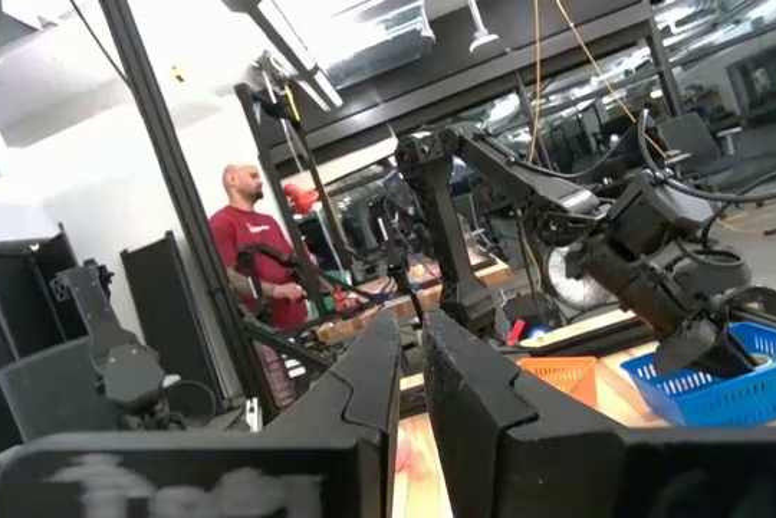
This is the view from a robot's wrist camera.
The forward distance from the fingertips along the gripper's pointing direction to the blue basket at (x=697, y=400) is 26 cm.
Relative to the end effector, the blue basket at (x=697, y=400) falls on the right.
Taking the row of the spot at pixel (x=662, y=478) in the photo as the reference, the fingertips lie above it.
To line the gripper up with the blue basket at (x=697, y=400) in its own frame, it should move 29 cm right and 22 cm down.
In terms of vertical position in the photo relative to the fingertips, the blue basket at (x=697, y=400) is further down.
